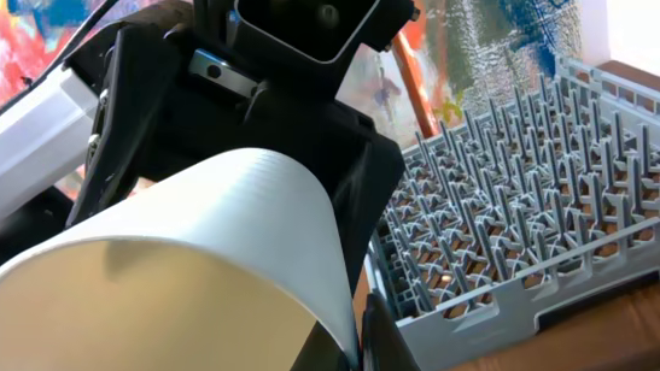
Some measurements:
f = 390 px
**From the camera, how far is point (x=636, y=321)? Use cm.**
42

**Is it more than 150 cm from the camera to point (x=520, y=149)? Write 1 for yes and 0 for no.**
0

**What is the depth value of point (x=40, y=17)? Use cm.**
80

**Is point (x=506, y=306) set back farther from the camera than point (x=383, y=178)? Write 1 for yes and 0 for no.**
1

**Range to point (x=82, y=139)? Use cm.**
26

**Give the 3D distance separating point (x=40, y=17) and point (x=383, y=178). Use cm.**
94

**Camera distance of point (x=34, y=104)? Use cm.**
25

